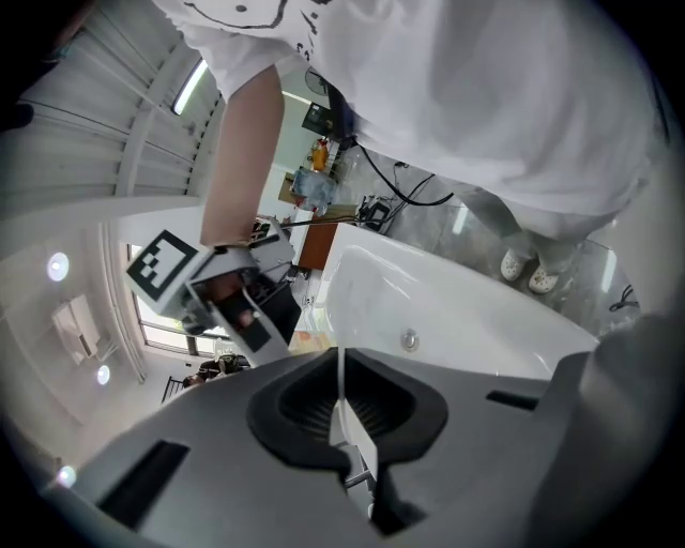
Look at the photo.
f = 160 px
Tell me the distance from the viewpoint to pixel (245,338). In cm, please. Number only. 10.6
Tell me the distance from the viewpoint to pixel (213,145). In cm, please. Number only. 229.8
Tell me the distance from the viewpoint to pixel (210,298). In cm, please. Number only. 10.4
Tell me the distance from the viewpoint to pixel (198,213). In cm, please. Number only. 258.5
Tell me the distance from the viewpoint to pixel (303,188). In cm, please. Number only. 286.7
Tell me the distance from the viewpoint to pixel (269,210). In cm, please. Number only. 320.0
